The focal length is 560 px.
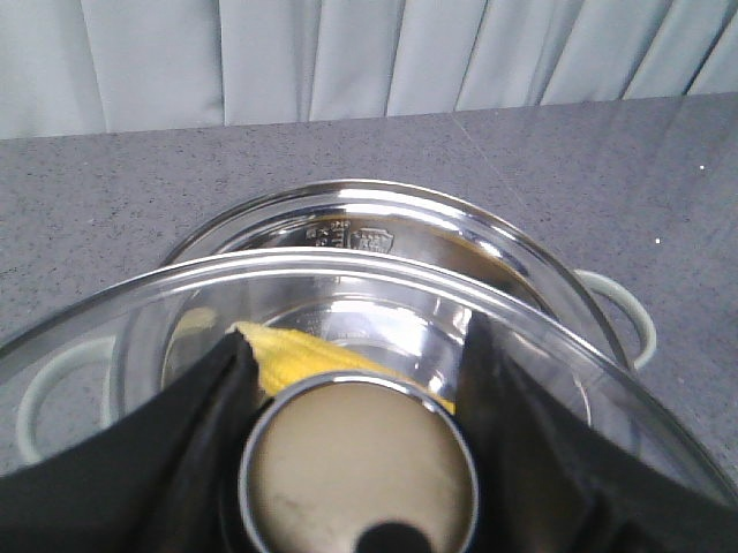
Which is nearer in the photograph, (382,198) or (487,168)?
(382,198)

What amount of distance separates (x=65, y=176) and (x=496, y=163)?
439 millimetres

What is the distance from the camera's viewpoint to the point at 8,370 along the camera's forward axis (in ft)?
0.524

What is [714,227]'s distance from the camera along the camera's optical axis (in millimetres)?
596

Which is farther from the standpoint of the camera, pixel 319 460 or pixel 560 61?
pixel 560 61

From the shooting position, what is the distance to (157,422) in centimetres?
8.2

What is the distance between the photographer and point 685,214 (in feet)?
1.994

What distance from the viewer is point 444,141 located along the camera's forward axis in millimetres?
657

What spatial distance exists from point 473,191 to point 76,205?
14.83 inches

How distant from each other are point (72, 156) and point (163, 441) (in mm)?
553

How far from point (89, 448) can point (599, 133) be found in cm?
74.1

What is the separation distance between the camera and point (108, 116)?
22.42 inches

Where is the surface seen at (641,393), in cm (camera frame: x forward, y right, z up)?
(16.6, 7.9, -4.2)

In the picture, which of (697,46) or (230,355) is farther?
(697,46)

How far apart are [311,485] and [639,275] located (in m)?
0.505

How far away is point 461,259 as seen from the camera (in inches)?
13.47

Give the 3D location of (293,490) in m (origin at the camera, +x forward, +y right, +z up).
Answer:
(0.090, -0.012, -0.038)

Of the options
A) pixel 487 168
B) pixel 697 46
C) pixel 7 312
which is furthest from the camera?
pixel 697 46

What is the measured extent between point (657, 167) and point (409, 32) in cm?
33.3

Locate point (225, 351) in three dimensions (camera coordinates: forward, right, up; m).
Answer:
(0.107, -0.027, -0.019)

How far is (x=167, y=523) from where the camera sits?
73 mm

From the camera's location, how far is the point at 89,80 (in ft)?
1.760

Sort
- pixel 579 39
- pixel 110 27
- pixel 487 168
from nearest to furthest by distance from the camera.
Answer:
1. pixel 110 27
2. pixel 487 168
3. pixel 579 39
